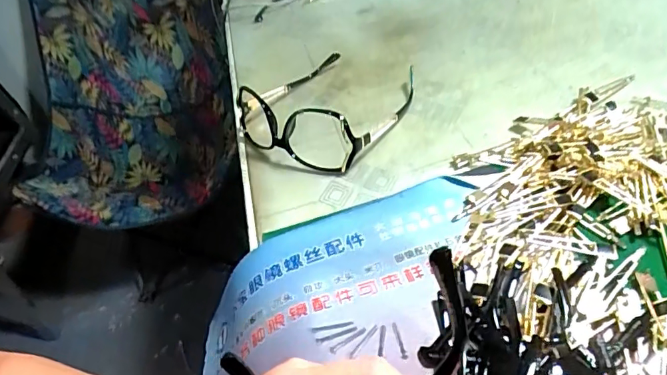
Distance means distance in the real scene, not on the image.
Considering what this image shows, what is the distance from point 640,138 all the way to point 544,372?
21.8 centimetres

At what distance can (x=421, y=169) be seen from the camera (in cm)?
40.3

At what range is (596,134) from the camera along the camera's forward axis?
0.377 meters

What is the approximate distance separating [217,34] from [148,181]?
16.16 inches

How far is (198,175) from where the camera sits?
1226 mm

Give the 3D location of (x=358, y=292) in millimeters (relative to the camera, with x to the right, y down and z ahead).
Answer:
(17, 70, 326)

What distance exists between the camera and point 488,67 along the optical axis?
503mm

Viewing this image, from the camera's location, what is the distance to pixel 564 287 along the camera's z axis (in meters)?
0.291

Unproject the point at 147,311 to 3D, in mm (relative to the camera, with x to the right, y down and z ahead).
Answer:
(-523, 349, 1380)

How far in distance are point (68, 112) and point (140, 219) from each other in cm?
41.0

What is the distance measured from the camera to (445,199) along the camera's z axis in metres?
0.371

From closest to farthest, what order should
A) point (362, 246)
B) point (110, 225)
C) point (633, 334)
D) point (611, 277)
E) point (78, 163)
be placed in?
point (633, 334) < point (611, 277) < point (362, 246) < point (110, 225) < point (78, 163)

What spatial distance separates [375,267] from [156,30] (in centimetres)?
120.7

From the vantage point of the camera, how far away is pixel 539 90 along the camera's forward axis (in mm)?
460

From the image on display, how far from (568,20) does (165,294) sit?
48.87 inches

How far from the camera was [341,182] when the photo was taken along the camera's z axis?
16.37 inches

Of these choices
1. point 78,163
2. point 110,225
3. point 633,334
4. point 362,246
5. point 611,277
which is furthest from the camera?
point 78,163

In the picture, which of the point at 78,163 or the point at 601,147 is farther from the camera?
the point at 78,163

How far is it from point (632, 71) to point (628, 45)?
0.174ft

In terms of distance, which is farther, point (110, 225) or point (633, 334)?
point (110, 225)

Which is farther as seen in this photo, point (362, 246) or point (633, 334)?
point (362, 246)

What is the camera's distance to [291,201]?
413 mm

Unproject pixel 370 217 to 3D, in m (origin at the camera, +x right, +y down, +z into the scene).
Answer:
(0.028, 0.023, 0.369)
